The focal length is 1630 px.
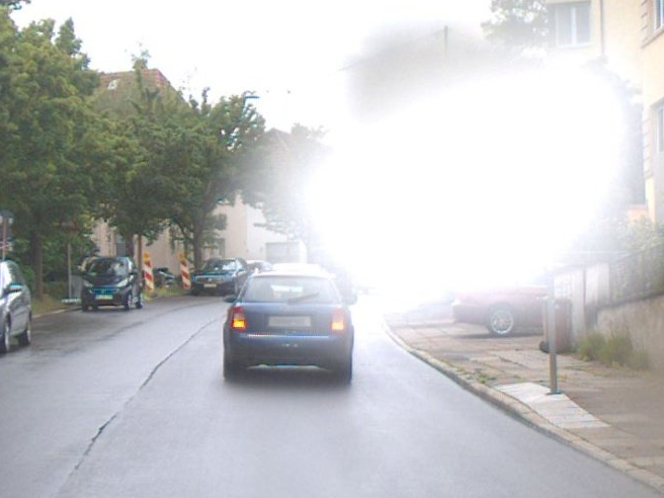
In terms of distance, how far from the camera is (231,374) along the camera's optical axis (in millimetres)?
21201

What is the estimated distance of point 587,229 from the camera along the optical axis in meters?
36.2

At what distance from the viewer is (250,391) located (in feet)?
66.6

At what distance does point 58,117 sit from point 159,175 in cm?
2216

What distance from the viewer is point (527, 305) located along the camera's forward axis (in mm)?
32957

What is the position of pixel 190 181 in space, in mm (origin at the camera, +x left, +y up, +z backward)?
(5582, 2534, -64182)

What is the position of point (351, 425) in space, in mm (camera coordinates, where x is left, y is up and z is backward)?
(-187, -1612, -15657)

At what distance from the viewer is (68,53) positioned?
4355 centimetres

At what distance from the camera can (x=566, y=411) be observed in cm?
1709

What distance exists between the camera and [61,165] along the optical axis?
156ft

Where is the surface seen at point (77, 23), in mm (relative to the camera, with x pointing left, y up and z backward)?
(7786, 6580, -49822)

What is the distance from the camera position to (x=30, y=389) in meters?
20.1

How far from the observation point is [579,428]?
15712mm
